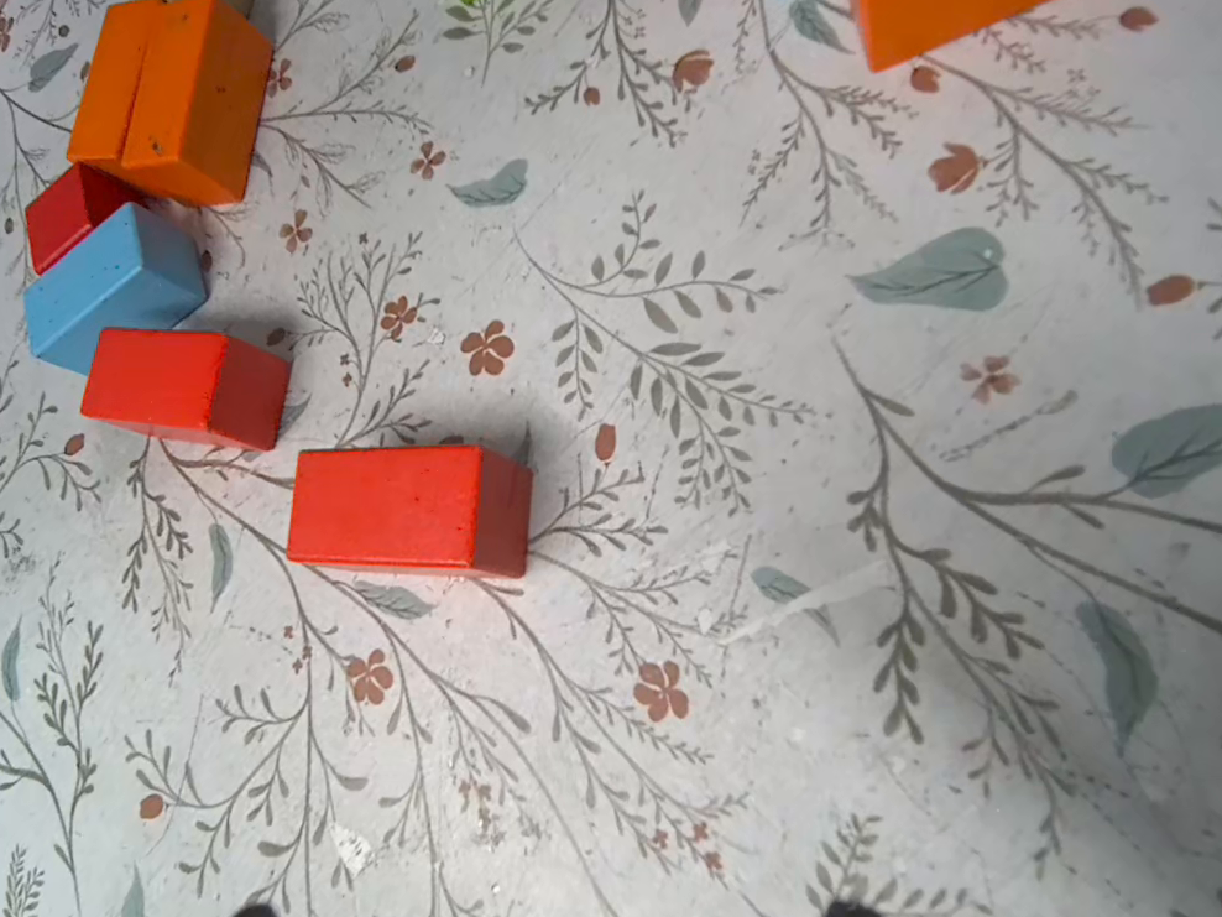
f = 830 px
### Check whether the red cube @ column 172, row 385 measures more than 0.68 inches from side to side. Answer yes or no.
Yes.

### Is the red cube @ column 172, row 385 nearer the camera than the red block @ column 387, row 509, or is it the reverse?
The red block.

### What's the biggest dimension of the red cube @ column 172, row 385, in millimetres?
Roughly 64 millimetres.

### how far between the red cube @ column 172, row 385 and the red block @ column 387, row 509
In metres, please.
Roughly 0.092 metres.

